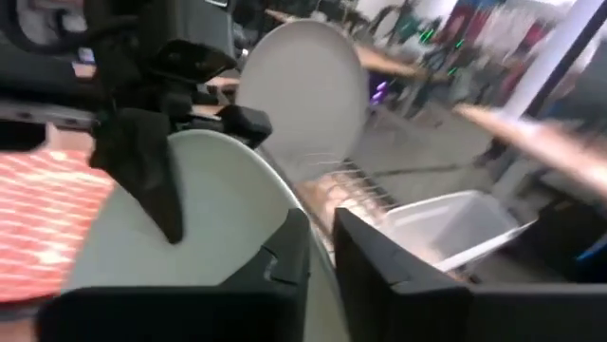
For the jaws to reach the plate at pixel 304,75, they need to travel 7 mm to the left, 22 mm up and 443 mm forward.
